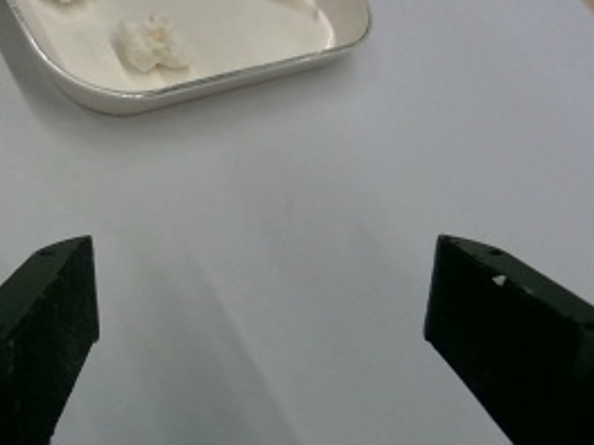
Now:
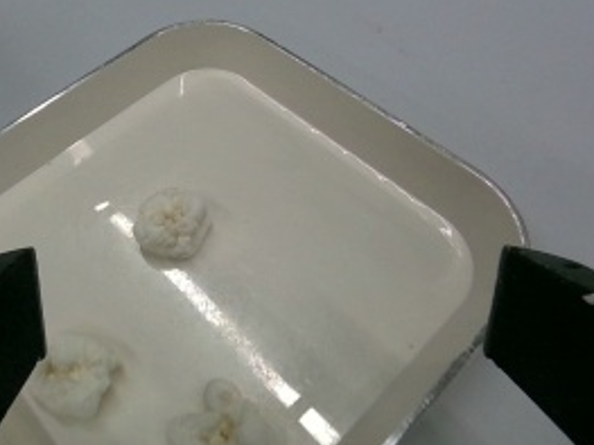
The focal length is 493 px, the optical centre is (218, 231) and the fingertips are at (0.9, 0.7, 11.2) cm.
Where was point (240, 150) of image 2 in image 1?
out of view
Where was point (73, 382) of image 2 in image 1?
out of view
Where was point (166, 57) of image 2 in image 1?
out of view
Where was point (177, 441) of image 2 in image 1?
[129, 32]
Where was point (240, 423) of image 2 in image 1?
[170, 34]
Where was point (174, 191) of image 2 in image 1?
out of view
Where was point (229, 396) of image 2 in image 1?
[166, 20]
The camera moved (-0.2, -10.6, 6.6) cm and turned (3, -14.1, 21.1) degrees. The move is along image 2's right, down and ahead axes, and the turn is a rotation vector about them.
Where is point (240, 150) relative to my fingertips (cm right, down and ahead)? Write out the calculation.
In image 1: out of view, so can't triangulate
Estimated depth ~ 17.6 cm
Right of the camera = (x - centre x) * depth / focal length = (240 - 218) * 17.6 / 493 = 0.8 cm
Down from the camera = (y - centre y) * depth / focal length = (150 - 231) * 17.6 / 493 = -2.9 cm
Offset = (right, down, depth) - fingertips = (0.8, -2.9, 17.6) - (0.9, 0.7, 11.2) = (-0.1, -3.6, 6.4) cm
Between the fingers? no
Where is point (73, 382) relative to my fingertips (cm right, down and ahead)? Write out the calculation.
In image 1: out of view, so can't triangulate
Estimated depth ~ 12.8 cm
Right of the camera = (x - centre x) * depth / focal length = (73 - 218) * 12.8 / 493 = -3.8 cm
Down from the camera = (y - centre y) * depth / focal length = (382 - 231) * 12.8 / 493 = 3.9 cm
Offset = (right, down, depth) - fingertips = (-3.8, 3.9, 12.8) - (0.9, 0.7, 11.2) = (-4.7, 3.2, 1.6) cm
Between the fingers? no
